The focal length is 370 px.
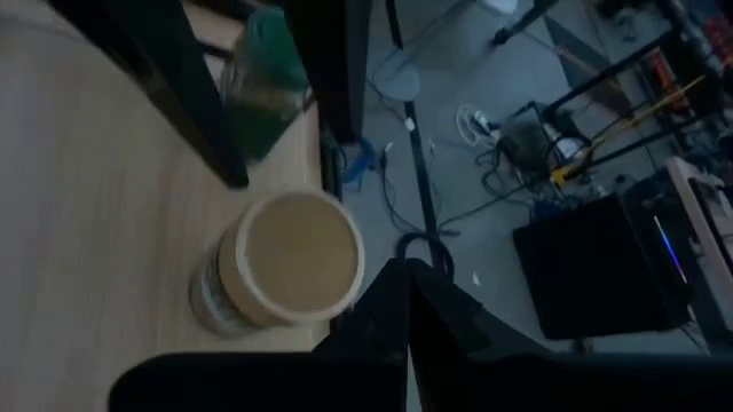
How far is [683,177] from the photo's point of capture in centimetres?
156.8

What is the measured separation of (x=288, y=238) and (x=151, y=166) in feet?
0.431

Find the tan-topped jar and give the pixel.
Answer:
[286,272]

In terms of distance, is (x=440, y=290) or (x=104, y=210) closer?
(x=440, y=290)

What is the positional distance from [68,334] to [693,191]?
205.1cm

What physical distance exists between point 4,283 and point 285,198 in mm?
147

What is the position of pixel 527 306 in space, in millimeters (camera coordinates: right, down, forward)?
(803, 504, 1900)

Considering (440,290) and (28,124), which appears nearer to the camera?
(440,290)

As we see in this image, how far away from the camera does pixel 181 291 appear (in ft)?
0.721

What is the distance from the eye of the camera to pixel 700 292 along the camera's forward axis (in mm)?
1697

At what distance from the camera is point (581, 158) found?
2228 millimetres

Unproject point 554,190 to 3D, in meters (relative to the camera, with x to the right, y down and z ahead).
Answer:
(1.118, -0.104, 2.252)

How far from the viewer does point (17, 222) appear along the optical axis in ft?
0.620

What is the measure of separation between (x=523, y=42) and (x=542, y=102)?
59.1 cm

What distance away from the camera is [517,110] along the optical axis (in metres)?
2.576

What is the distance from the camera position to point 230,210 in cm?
25.5

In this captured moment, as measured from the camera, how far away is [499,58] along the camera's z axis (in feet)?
8.908
